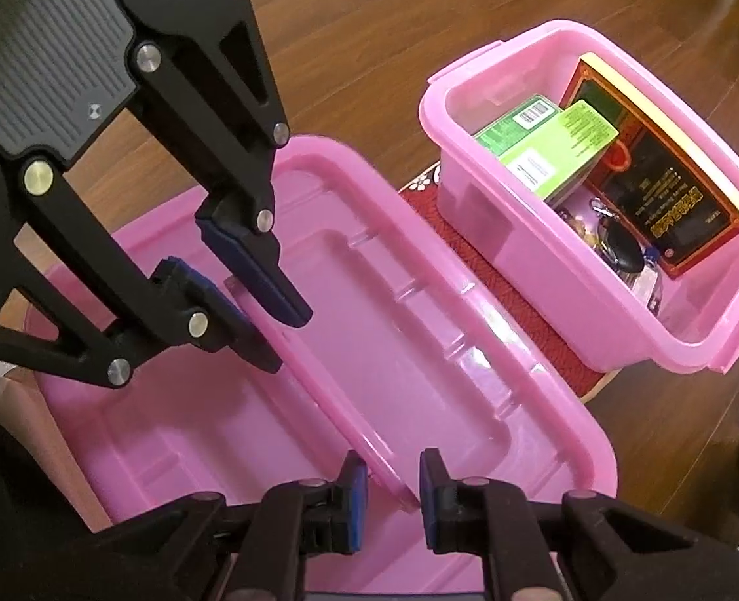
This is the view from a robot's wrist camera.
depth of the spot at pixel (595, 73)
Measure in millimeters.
roughly 305 millimeters
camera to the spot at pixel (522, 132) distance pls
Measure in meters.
roughly 0.349 meters
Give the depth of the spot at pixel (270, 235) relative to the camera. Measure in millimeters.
roughly 152 millimeters
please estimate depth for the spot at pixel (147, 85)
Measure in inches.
roughly 4.0 inches
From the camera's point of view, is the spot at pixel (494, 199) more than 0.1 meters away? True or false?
true
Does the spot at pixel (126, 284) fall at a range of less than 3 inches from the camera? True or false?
false
